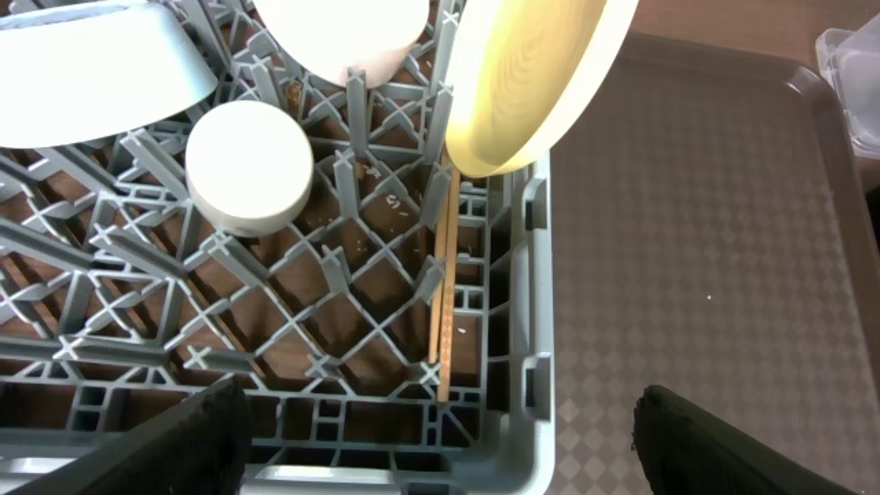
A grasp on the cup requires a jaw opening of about 0.06 meters.
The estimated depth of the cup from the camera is 0.21 meters.
